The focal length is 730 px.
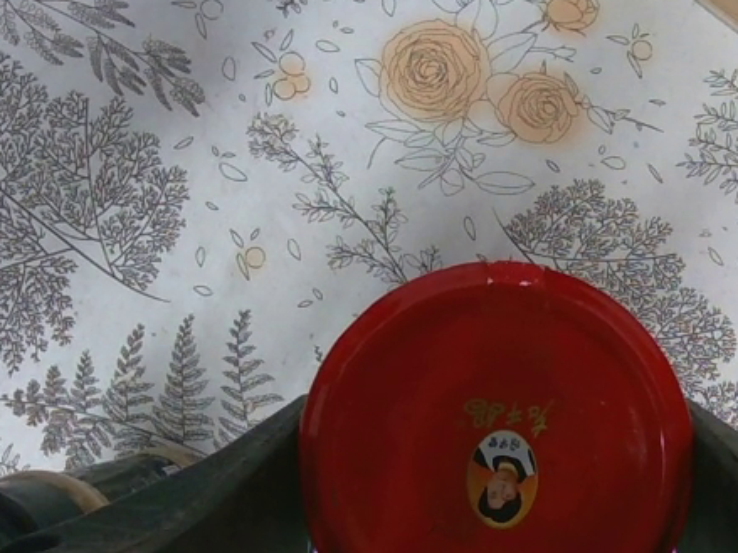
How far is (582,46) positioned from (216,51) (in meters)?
0.133

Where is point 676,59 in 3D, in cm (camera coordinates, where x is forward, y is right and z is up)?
(25.6, 11.2, 8.0)

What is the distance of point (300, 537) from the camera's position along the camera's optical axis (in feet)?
0.415

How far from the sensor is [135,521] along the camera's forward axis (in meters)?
0.087

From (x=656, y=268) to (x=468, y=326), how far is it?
0.499 ft

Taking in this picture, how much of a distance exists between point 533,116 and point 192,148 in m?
0.123

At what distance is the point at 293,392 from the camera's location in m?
0.259

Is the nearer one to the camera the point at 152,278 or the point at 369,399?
the point at 369,399

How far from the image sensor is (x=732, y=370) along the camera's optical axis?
23.5cm

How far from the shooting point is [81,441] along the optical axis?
10.55 inches

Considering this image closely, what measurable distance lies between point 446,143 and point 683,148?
0.085 metres

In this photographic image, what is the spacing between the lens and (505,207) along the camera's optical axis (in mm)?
257

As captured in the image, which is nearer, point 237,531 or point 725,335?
point 237,531

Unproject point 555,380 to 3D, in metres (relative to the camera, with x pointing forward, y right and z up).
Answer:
(0.115, 0.030, -0.017)

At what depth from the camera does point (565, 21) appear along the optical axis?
265mm

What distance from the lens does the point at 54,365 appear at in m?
0.274

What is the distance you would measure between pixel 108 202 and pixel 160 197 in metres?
0.019

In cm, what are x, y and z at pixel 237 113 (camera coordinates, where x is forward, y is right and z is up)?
(27.8, -4.5, 5.8)

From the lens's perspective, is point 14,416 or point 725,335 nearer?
point 725,335

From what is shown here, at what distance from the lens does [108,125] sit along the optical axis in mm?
285

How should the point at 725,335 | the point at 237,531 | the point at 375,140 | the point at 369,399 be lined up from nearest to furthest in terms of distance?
the point at 237,531 → the point at 369,399 → the point at 725,335 → the point at 375,140

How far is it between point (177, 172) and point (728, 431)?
21.9cm

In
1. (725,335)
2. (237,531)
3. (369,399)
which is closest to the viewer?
(237,531)
